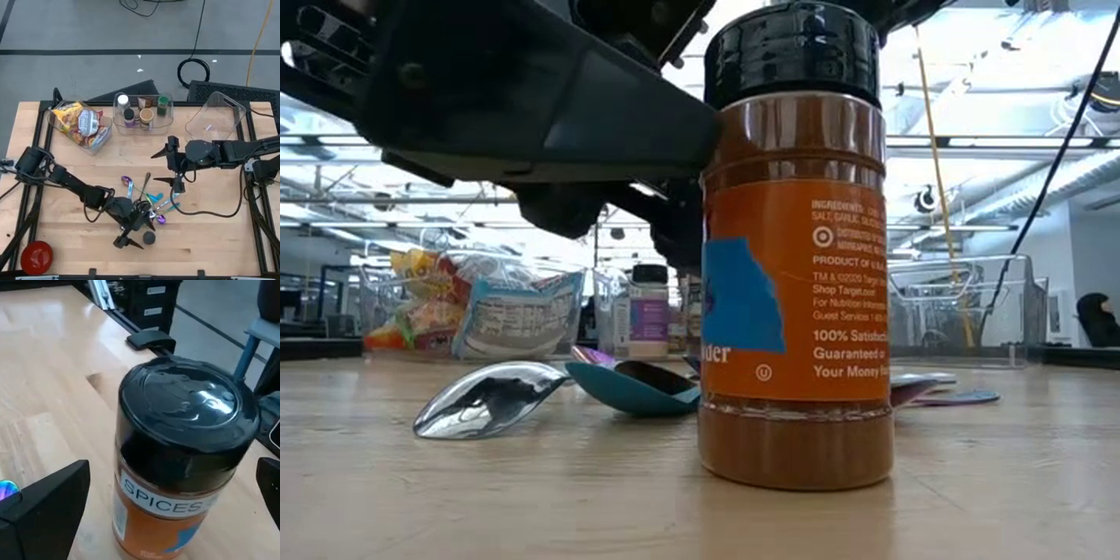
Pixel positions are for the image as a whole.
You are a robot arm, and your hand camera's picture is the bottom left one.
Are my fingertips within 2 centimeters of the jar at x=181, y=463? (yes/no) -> No
